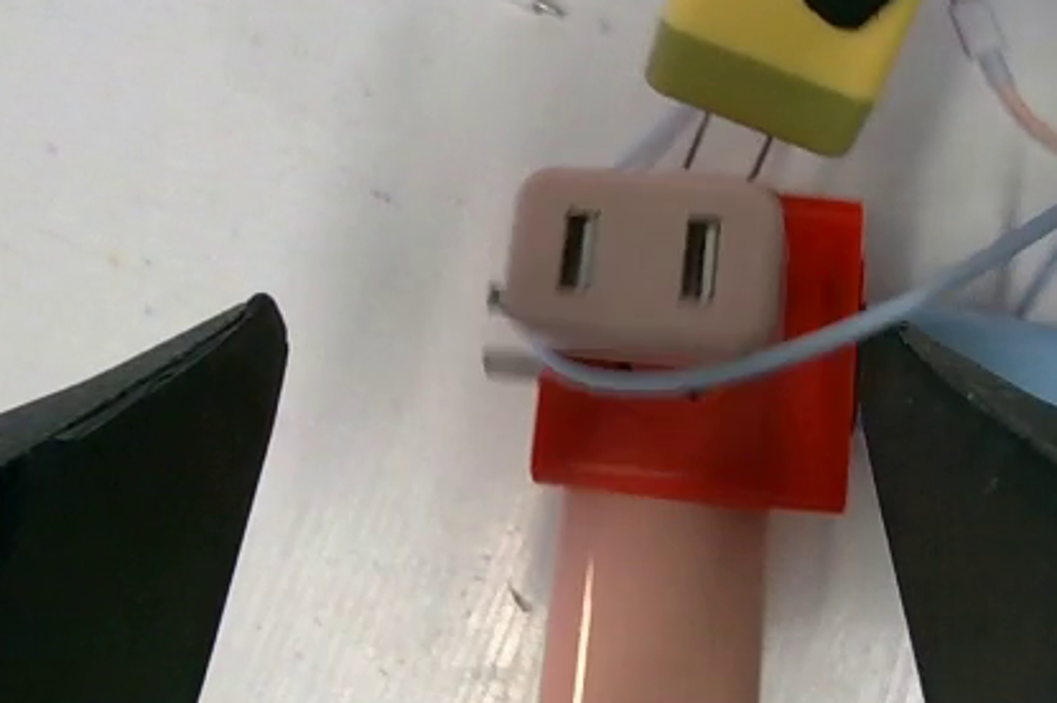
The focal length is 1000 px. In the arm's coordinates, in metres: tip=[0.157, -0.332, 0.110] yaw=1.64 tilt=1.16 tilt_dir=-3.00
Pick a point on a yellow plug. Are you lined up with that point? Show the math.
Yellow plug: at (742, 49)
Spot straight below the gripper: (570, 333)
Error right in the picture ≈ 0.027 m
Error up in the picture ≈ 0.051 m
Picture right, in the arm's axes = (cos(yaw), sin(yaw)) = (cos(1.64), sin(1.64)) = (-0.069, 0.998)
Picture up, in the arm's axes = (-sin(yaw), cos(yaw)) = (-0.998, -0.069)
Move = error right · picture right + error up · picture up = 0.027 · (-0.069, 0.998) + 0.051 · (-0.998, -0.069) = (-0.053, 0.023) m
Goal = tip + move = (0.157, -0.332) + (-0.053, 0.023) = (0.104, -0.309) m
Length of the move = √((-0.053)² + 0.023²) = 0.058 m
Lined up (within 0.02 m)? 0.058 ≥ 0.02, so no
